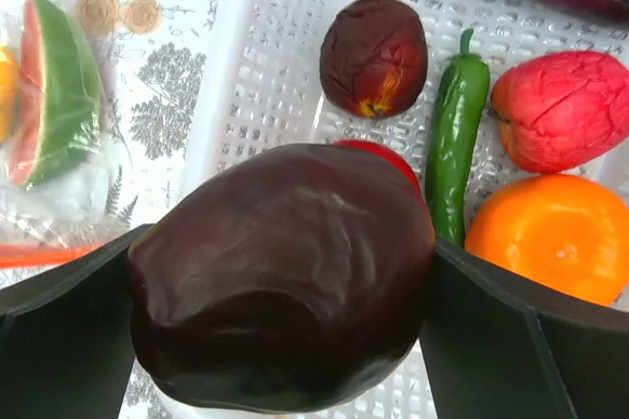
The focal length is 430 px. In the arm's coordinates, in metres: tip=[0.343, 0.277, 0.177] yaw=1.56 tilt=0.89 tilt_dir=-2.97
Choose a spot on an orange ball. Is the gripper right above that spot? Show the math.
Orange ball: pixel (556, 230)
Where the gripper would land: (279, 233)
Gap right in the picture ~ 0.124 m
Gap up in the picture ~ -0.008 m
Picture right, in the arm's axes = (cos(yaw), sin(yaw)) = (cos(1.56), sin(1.56)) = (0.011, 1.000)
Picture up, in the arm's axes = (-sin(yaw), cos(yaw)) = (-1.000, 0.011)
Move = gap right * picture right + gap up * picture up = 0.124 * (0.011, 1.000) + (-0.008) * (-1.000, 0.011) = (0.009, 0.124) m
Target = tip + move = (0.343, 0.277) + (0.009, 0.124) = (0.352, 0.401) m
Distance to move = sqrt(0.009**2 + 0.124**2) = 0.124 m
Lined up (within 0.02 m)? 0.124 >= 0.02, so no
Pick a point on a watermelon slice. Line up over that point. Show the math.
Watermelon slice: pixel (58, 133)
Where the gripper would land: (279, 233)
Gap right in the picture ~ -0.196 m
Gap up in the picture ~ 0.051 m
Picture right, in the arm's axes = (cos(yaw), sin(yaw)) = (cos(1.56), sin(1.56)) = (0.011, 1.000)
Picture up, in the arm's axes = (-sin(yaw), cos(yaw)) = (-1.000, 0.011)
Move = gap right * picture right + gap up * picture up = -0.196 * (0.011, 1.000) + 0.051 * (-1.000, 0.011) = (-0.053, -0.195) m
Target = tip + move = (0.343, 0.277) + (-0.053, -0.195) = (0.290, 0.082) m
Distance to move = sqrt((-0.053)**2 + (-0.195)**2) = 0.202 m
Lined up already (within 0.02 m)? 0.202 >= 0.02, so no
